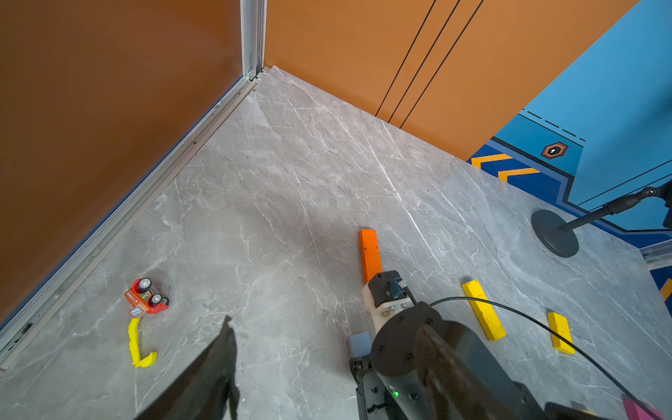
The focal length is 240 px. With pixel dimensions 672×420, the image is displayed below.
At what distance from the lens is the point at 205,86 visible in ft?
1.574

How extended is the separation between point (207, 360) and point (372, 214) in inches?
15.87

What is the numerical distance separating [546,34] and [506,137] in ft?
0.680

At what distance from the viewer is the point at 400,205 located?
488 mm

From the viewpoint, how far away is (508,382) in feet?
0.446

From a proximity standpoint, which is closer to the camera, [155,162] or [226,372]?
[226,372]

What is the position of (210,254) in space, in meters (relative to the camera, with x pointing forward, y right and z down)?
(0.342, -0.172, 0.065)

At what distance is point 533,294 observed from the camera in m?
0.474

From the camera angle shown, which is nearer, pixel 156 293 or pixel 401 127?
pixel 156 293

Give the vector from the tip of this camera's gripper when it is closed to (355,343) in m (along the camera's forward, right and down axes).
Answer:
(0.230, 0.038, 0.127)

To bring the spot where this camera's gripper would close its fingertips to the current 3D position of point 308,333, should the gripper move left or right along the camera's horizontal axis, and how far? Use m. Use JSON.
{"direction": "left", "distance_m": 0.027}

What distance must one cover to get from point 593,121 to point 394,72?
1.388 feet

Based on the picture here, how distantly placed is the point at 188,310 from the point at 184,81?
36.3 centimetres

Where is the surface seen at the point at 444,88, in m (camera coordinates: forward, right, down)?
(0.528, 0.260, -0.250)

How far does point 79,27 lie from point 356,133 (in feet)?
1.481

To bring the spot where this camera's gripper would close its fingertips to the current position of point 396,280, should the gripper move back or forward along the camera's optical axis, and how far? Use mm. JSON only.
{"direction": "forward", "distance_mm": 157}

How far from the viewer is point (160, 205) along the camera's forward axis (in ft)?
1.163

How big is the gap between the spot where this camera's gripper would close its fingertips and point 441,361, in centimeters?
4.1

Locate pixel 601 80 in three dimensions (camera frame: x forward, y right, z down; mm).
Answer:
(439, 510, -220)

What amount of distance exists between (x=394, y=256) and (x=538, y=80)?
17.22 inches

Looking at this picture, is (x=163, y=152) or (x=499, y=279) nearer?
(x=163, y=152)

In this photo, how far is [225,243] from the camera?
1.166ft

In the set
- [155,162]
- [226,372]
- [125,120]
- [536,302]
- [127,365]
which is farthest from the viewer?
[536,302]

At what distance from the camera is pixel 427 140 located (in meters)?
0.636

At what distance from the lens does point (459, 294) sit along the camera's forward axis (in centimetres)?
42.6

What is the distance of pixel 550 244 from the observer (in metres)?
0.543

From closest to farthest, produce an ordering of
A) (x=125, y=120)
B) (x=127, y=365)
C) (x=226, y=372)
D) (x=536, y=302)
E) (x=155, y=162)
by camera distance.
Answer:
(x=226, y=372)
(x=127, y=365)
(x=125, y=120)
(x=155, y=162)
(x=536, y=302)
